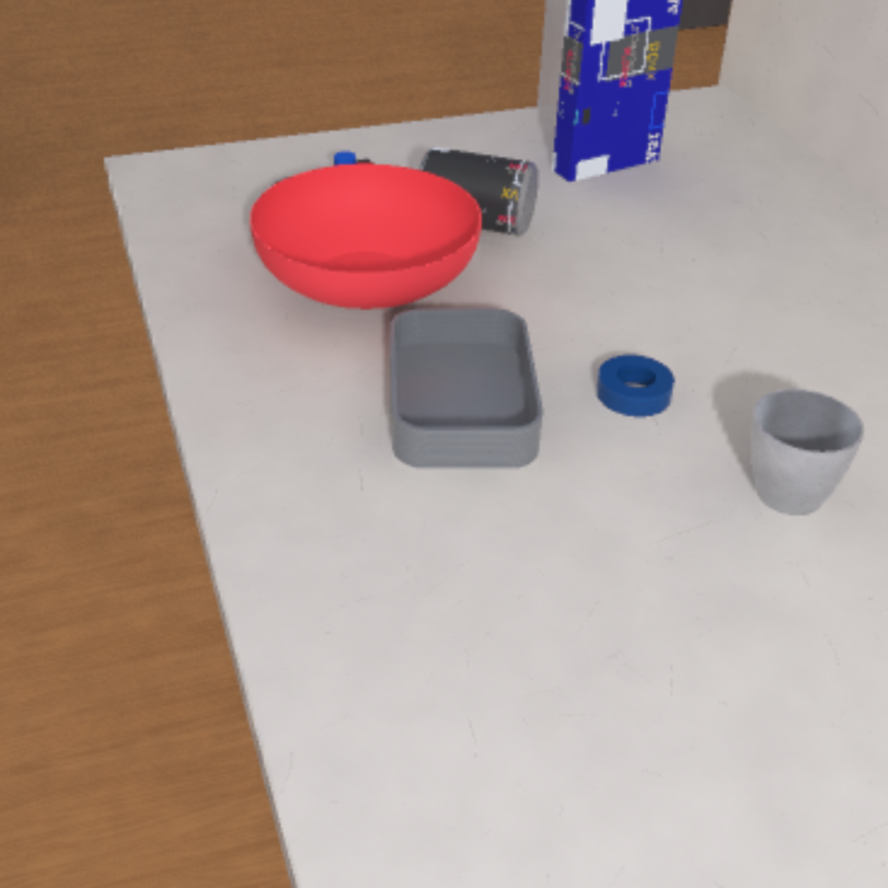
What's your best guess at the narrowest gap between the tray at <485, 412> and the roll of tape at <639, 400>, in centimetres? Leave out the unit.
5.6
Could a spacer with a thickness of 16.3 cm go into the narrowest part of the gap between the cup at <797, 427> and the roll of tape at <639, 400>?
No.
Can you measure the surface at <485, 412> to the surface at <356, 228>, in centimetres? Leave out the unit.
30.0
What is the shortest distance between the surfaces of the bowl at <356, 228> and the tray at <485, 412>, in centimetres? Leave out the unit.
1.4
